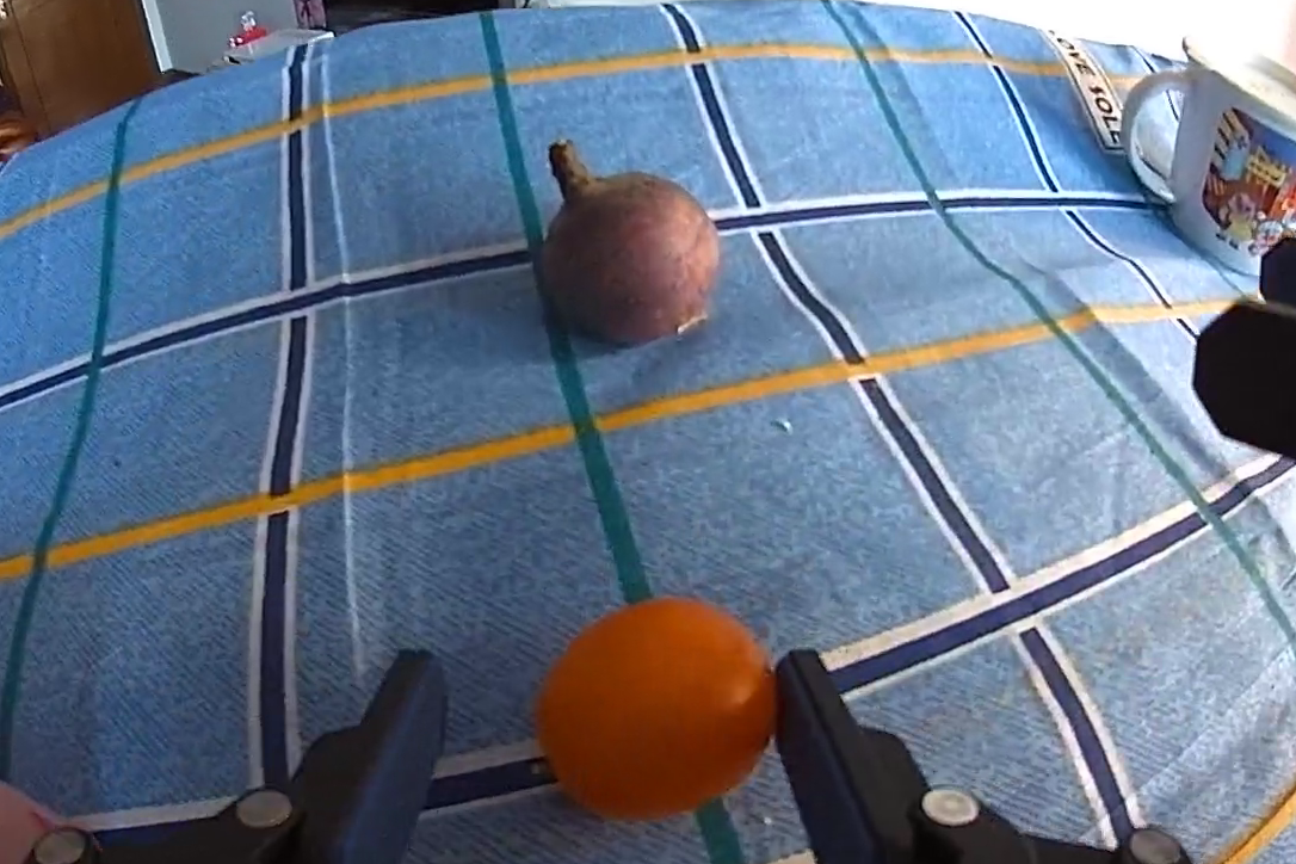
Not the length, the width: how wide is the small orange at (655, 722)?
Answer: 37 millimeters
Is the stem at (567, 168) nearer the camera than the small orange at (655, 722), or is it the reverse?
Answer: The small orange
